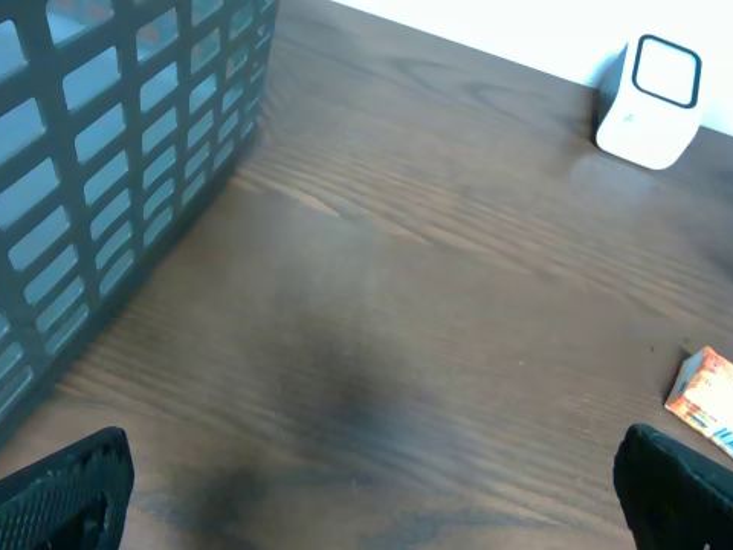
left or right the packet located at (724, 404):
right
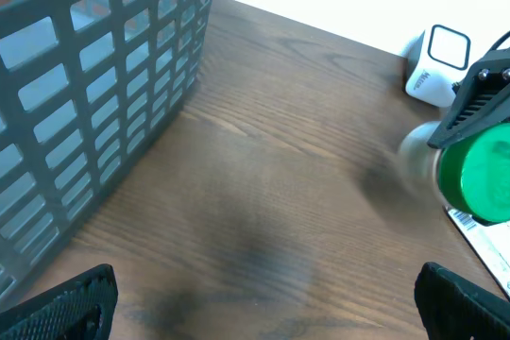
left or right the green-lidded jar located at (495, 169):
right
